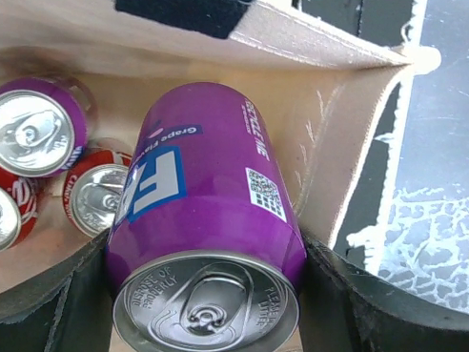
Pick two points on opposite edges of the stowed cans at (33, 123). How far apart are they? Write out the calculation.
Real span ≈ 6.3 cm
Edges: (33, 77), (33, 177)
Span in pixels = 177 - 77 = 100 px
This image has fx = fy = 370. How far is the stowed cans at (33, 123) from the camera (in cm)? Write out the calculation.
Distance from the camera = focal length · real span / span in pixels = 370 · 6.3 / 100 = 23.3 cm
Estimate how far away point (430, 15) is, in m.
0.354
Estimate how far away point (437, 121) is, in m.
0.394
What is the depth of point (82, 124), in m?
0.248
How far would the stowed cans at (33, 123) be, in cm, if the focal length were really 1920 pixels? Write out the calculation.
Distance from the camera = focal length · real span / span in pixels = 1920 · 6.3 / 100 = 121.0 cm
